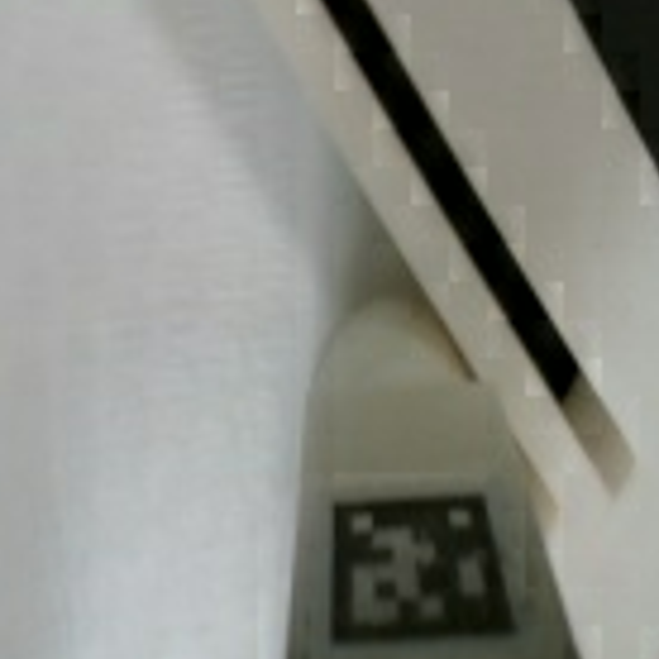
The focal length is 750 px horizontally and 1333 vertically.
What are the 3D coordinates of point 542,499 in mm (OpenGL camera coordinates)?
(36, -16, -125)

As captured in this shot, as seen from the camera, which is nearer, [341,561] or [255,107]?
[341,561]

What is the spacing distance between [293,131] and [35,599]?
7.3 cm

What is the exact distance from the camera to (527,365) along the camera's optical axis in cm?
11.9

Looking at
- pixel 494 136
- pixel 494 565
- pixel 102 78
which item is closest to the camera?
pixel 494 565

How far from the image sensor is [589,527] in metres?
0.124

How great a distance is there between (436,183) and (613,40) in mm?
37

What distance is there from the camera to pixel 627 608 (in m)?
0.126

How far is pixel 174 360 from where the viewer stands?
0.476 ft

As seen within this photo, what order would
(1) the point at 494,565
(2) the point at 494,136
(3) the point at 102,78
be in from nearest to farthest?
(1) the point at 494,565
(2) the point at 494,136
(3) the point at 102,78

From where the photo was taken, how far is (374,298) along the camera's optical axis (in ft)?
0.469

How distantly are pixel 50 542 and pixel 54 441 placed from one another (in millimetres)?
12

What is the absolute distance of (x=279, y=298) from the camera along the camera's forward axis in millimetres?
144

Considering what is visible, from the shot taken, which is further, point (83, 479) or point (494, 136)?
point (83, 479)

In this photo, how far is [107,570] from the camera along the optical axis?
5.95 inches

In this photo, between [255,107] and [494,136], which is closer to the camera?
[494,136]

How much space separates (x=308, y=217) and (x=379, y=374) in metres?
0.033

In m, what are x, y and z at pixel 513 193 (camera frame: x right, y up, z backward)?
(0.028, 0.012, -0.115)

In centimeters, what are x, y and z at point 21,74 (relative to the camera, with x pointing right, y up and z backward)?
(-5.3, 2.5, -13.7)

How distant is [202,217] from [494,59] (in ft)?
0.187

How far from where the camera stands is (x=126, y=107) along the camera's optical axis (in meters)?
0.138

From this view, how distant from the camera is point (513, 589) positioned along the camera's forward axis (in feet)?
0.248
